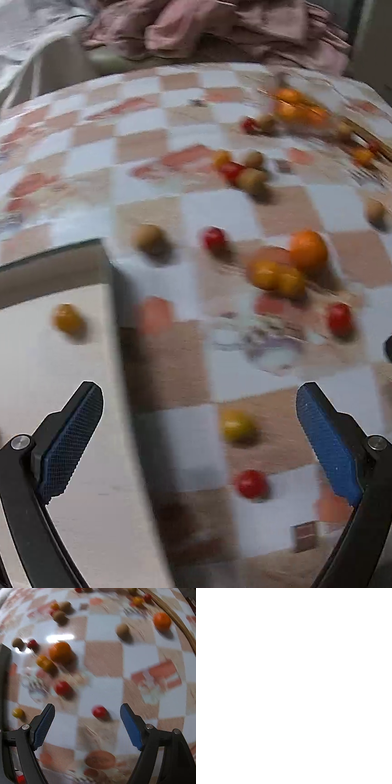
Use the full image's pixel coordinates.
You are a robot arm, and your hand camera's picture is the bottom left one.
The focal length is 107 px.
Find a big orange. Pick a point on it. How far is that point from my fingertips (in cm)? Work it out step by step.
Where the fingertips would meet: at (88, 707), depth ≈ 12.9 cm
Big orange: at (60, 652), depth ≈ 15.4 cm
Ahead = object depth - fingertip depth = 15.4 - 12.9 = 2.5 cm
Right of the fingertips ≈ -4.1 cm
Down from the fingertips ≈ -7.5 cm
Total distance = √(ahead² + right² + down²) = √(2.5² + (-4.1)² + (-7.5)²) = 8.9 cm
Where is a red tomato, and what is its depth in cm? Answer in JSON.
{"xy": [99, 711], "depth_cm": 14.1}
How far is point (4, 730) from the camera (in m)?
0.179
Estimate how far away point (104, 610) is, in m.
0.190
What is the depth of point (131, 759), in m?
0.129
